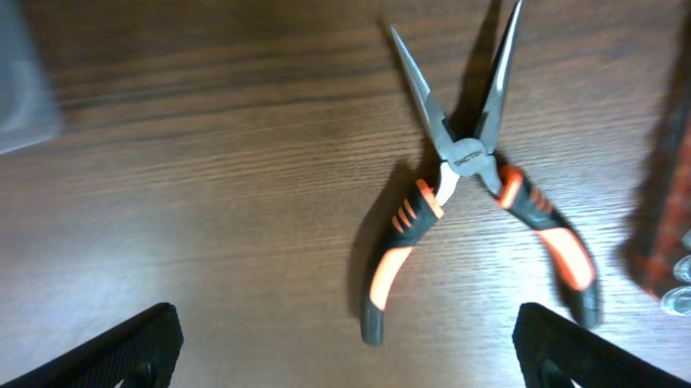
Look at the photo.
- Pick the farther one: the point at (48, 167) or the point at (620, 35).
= point at (48, 167)
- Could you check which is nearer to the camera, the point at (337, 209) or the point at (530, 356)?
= point at (530, 356)
